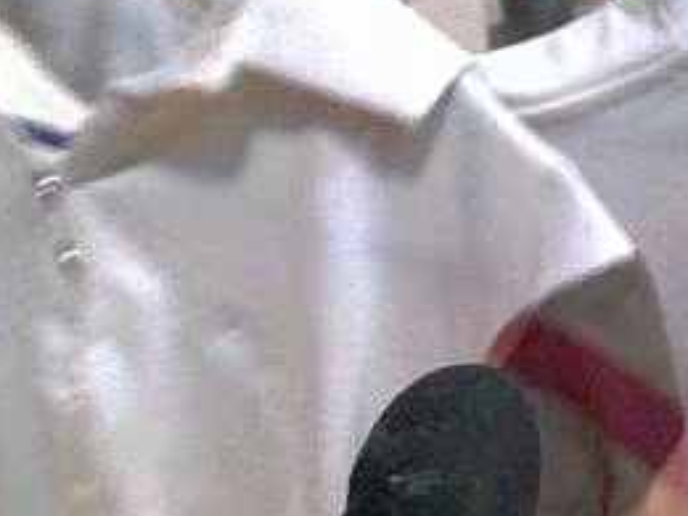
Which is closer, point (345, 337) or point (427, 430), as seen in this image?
point (427, 430)

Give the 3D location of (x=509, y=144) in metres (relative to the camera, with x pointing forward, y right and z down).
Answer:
(0.237, 0.036, -0.025)

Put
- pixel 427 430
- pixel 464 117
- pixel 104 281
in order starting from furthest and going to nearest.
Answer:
pixel 104 281 → pixel 464 117 → pixel 427 430

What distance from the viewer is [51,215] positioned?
353 mm

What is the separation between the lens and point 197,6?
34.5 cm

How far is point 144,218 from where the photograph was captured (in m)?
0.328

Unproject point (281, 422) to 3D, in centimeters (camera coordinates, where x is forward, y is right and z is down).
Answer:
(32.2, -1.8, 4.8)

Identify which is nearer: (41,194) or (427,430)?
(427,430)

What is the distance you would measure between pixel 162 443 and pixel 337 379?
3.75 inches

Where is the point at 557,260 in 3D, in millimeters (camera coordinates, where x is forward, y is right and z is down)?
(230, 46, 0)

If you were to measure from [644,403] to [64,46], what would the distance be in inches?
9.25

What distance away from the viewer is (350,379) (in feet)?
0.953

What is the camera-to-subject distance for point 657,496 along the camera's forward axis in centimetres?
24.8

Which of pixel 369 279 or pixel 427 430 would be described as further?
pixel 369 279

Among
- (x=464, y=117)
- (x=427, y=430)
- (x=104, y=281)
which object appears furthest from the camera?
(x=104, y=281)

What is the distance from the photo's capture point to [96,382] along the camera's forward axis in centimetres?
35.8

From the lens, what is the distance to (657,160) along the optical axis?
26.1cm

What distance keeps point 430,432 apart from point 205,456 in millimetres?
281

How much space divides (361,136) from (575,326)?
0.072m

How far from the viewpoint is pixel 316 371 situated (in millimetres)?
296

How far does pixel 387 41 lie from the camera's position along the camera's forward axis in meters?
0.246

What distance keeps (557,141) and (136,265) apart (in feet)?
0.444

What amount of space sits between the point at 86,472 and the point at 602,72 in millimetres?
225
